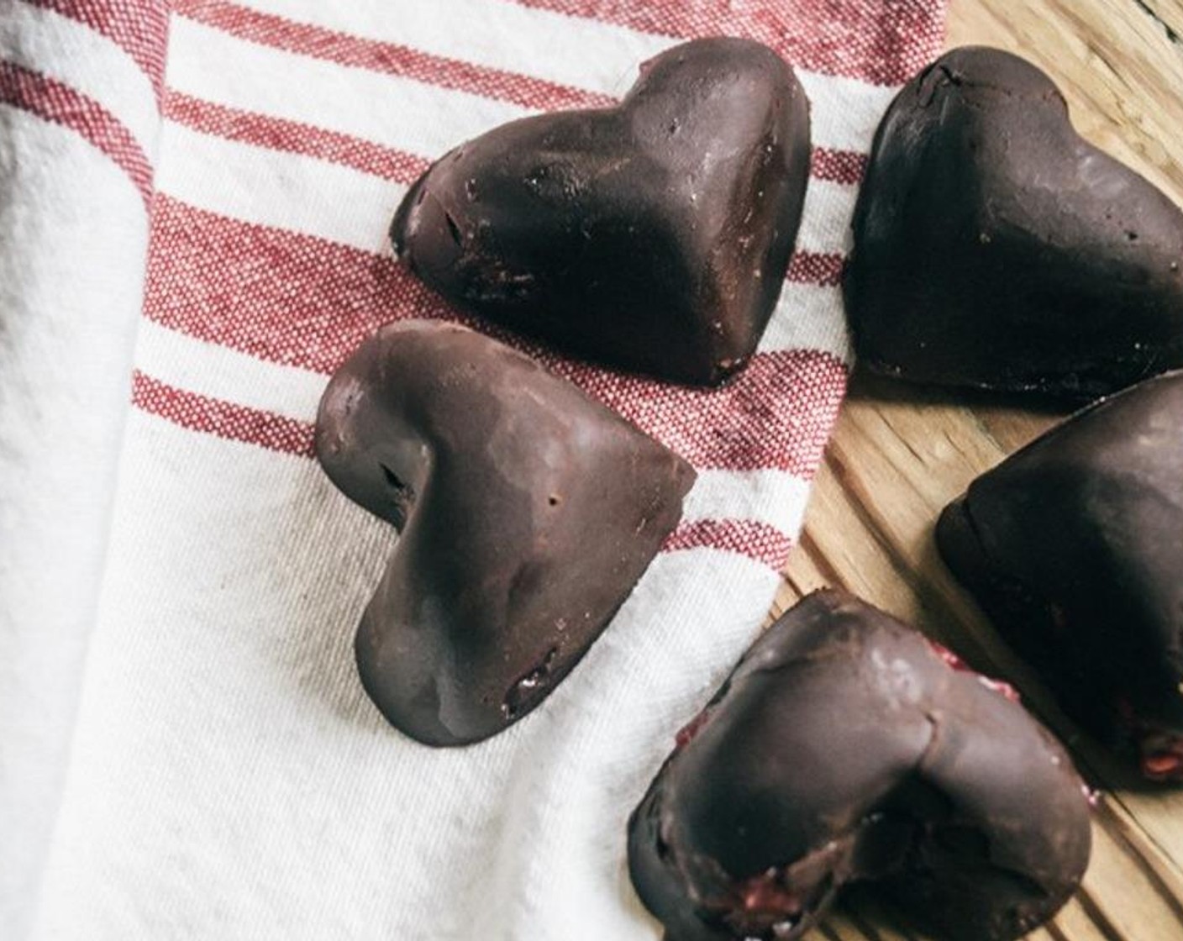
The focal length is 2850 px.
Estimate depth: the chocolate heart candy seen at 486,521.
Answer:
around 36 centimeters
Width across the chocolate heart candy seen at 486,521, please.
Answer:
around 5 centimeters
